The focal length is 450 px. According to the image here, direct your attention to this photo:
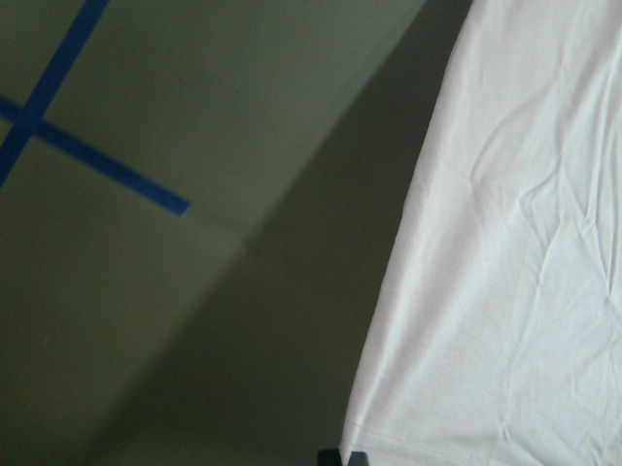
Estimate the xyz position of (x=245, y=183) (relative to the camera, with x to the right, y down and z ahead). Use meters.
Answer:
(-0.037, -0.030, 0.254)

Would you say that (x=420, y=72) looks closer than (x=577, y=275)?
Yes

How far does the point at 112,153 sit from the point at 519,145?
0.233 metres

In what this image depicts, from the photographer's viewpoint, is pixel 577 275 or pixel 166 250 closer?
pixel 166 250

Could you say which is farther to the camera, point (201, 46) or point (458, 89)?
point (458, 89)

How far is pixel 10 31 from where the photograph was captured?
0.749 feet

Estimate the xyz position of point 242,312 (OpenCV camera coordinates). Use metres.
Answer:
(-0.040, 0.044, 0.262)

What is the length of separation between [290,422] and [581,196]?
226 mm

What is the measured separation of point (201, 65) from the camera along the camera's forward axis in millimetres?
244

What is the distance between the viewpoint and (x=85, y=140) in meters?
0.239

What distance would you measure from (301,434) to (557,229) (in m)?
0.201

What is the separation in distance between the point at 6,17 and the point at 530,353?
348mm

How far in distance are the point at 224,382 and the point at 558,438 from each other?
217 millimetres

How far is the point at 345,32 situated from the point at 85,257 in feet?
0.623

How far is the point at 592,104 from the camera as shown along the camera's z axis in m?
0.273

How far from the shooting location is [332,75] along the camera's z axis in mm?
254

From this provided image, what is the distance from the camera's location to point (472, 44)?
0.261 m

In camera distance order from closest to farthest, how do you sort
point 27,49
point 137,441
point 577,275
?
point 27,49
point 137,441
point 577,275

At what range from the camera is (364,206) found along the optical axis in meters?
0.264

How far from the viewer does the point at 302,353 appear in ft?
0.885

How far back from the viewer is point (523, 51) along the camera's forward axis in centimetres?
26.5

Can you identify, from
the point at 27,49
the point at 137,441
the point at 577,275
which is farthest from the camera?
the point at 577,275

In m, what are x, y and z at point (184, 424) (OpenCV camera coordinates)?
(-0.075, 0.111, 0.265)
